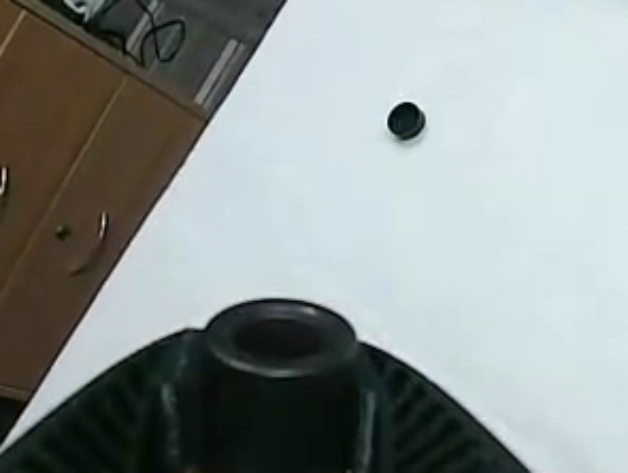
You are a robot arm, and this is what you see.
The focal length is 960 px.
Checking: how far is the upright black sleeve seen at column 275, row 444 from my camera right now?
125 millimeters
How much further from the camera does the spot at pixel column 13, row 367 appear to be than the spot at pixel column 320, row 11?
1027 millimeters
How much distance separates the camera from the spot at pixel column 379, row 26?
441 millimeters
